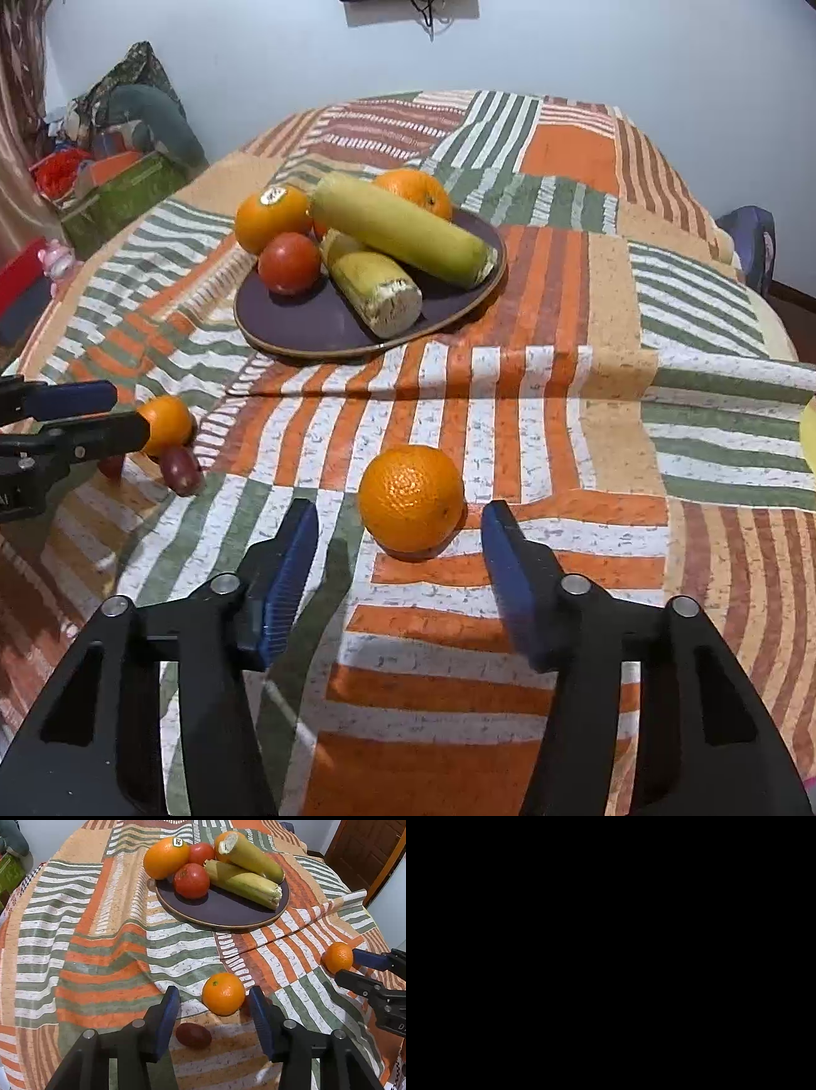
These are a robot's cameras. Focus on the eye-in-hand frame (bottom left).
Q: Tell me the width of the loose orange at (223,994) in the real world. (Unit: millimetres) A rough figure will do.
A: Approximately 34mm.
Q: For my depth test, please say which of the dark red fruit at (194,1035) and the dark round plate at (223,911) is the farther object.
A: The dark round plate.
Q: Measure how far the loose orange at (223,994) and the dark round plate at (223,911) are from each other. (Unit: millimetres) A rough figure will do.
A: Approximately 116mm.
